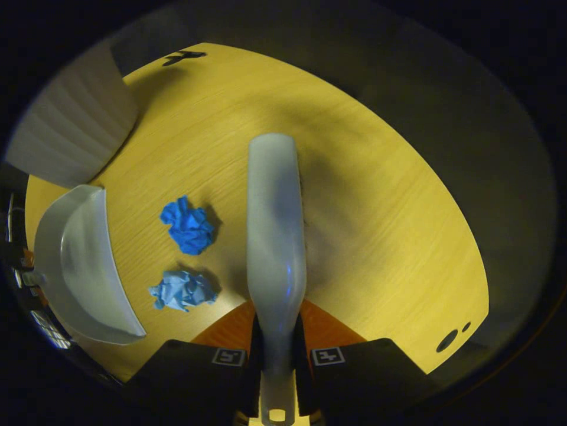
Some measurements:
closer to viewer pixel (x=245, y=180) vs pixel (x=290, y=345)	pixel (x=290, y=345)
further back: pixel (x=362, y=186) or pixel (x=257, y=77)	pixel (x=257, y=77)
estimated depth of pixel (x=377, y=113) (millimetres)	211
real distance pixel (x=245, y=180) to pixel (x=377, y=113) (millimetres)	215
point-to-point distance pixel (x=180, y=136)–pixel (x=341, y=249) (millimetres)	229
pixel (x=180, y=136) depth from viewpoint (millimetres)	186
